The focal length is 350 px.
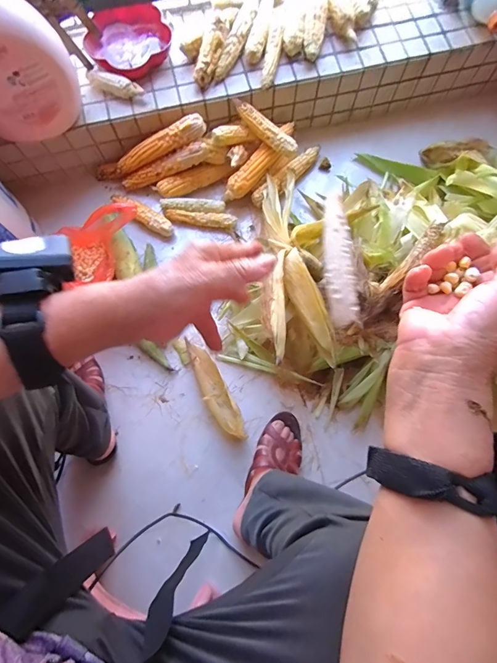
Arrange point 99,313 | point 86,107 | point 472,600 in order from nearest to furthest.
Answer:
point 472,600 → point 99,313 → point 86,107

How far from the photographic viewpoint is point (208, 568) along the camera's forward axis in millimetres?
620

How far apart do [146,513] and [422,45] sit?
111.6 cm

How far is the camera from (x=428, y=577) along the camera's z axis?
186 mm

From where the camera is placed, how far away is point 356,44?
0.77 meters

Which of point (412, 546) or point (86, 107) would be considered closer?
point (412, 546)

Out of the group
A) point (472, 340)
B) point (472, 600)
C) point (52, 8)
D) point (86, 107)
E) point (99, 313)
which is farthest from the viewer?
point (86, 107)

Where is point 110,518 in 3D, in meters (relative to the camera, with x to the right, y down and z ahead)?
(-0.253, 0.343, 0.652)

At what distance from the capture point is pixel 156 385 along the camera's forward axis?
72.4cm

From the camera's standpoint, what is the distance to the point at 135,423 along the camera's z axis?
0.70m

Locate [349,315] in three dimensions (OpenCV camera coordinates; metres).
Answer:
(0.144, -0.022, 0.503)

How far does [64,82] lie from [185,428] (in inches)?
26.52

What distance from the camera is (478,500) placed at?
19.6 cm

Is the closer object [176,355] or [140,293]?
[140,293]

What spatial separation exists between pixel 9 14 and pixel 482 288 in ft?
2.48

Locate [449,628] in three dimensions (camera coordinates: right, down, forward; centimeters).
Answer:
(9.9, 14.5, 17.4)

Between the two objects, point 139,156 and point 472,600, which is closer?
point 472,600

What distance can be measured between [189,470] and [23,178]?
74.6cm

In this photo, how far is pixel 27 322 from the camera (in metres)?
0.23

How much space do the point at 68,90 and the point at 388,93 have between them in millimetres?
694

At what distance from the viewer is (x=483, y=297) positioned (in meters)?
0.23

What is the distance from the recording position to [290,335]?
0.70 m

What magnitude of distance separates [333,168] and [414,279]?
27.17 inches
